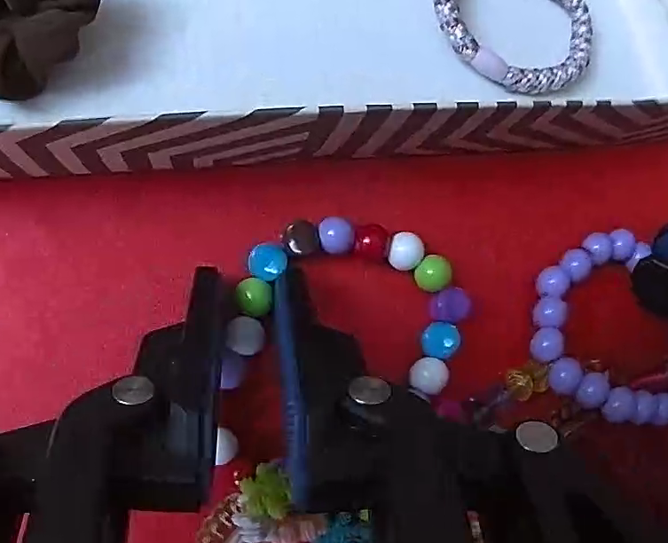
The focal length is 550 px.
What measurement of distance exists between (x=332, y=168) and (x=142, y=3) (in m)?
0.073

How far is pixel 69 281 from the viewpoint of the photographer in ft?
0.408

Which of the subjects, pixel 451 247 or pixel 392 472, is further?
pixel 451 247

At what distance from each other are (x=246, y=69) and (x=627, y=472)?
0.170 meters

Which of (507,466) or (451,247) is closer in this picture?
(507,466)

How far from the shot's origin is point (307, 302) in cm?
11.4

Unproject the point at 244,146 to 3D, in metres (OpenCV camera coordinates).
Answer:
(-0.020, -0.028, 0.118)

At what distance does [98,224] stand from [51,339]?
32mm

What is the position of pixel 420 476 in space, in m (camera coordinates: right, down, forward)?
(0.013, 0.028, 0.072)

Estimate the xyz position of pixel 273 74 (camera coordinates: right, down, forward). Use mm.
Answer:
(-16, -53, 141)

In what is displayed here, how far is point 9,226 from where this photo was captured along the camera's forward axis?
12.2 cm

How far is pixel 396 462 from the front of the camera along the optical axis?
0.074 metres

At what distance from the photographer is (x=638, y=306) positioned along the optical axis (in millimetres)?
157

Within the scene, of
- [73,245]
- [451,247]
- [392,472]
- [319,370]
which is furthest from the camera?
[451,247]

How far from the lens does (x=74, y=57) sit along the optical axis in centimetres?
12.9

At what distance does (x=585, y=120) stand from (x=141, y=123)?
111 millimetres

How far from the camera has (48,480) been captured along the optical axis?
0.062m

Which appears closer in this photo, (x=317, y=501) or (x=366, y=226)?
(x=317, y=501)

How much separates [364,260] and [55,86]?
94mm

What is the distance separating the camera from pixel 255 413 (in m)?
0.128

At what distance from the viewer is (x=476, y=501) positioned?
0.079m

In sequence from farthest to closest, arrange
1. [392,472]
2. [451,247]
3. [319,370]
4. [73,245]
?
1. [451,247]
2. [73,245]
3. [319,370]
4. [392,472]

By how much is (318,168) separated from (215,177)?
27mm
